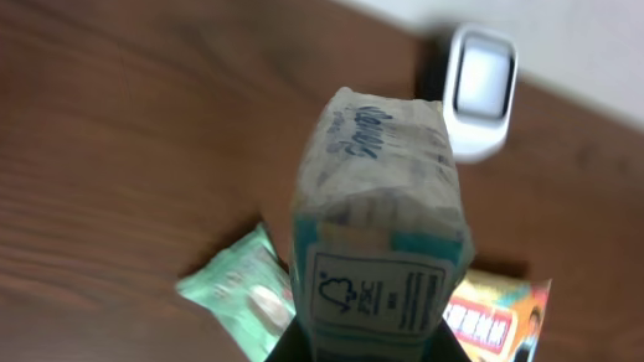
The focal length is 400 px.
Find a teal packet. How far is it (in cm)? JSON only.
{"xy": [238, 288], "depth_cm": 31.8}
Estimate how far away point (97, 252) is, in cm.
31.0
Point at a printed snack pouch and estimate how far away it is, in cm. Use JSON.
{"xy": [382, 242], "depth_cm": 5.9}
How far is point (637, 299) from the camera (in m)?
0.56
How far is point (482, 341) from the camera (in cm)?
38.9
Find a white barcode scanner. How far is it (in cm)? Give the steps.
Position in the image: (468, 78)
Endpoints: (419, 86), (511, 99)
Size in pixels = √((511 − 419)² + (99 − 86)²) = 93 px
Actual size ≈ 10.2 cm
Distance from the camera = focal length × actual size / size in pixels = 400 × 10.2 / 93 = 43.9 cm
